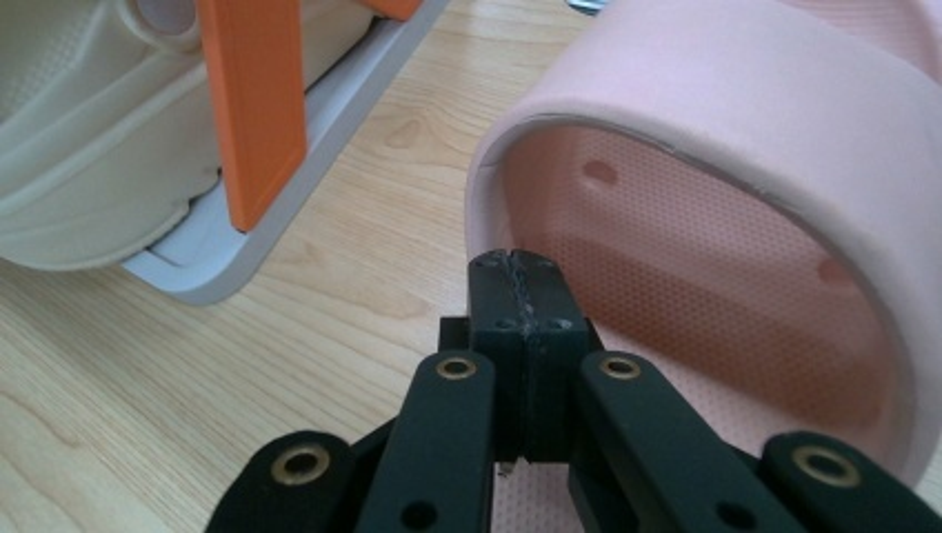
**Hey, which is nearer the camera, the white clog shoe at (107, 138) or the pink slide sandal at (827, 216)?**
pink slide sandal

